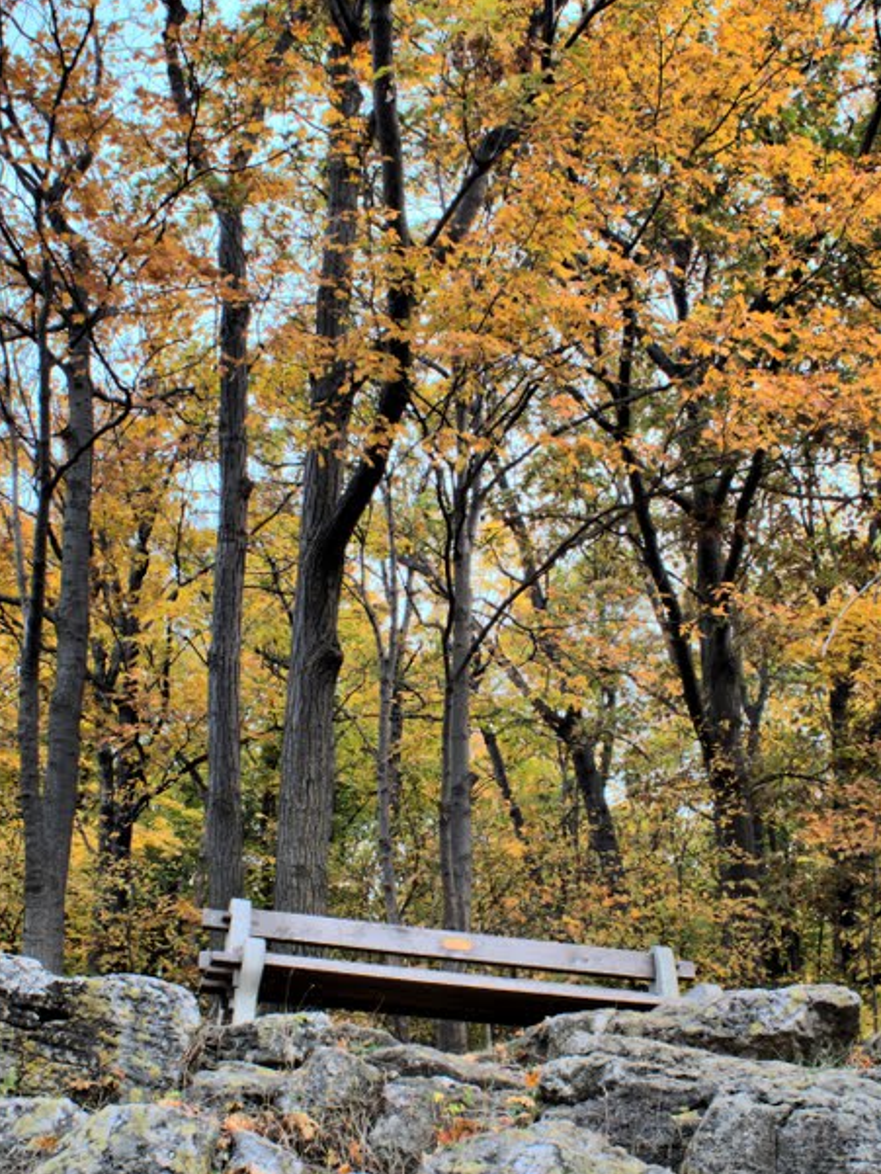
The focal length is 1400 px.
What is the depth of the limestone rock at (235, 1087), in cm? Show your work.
Edge pixels: (191, 1078), (278, 1095)
Physical span ~ 32.5 cm
Span in the image = sqrt((278 - 191)**2 + (1095 - 1078)**2) = 89 px
Depth = focal length * physical span / span in the image = 1400 * 32.5 / 89 = 511.2 cm
